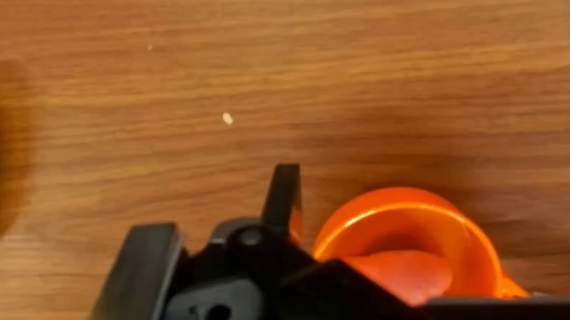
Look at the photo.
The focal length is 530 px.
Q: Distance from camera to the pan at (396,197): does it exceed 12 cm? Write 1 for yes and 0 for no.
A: 1
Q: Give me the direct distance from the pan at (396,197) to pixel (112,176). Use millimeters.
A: 144 mm
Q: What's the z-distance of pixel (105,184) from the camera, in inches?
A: 11 in
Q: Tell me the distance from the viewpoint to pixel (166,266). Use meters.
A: 0.11 m
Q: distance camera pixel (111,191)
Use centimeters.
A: 28 cm
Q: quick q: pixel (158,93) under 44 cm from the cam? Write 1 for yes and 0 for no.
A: 1
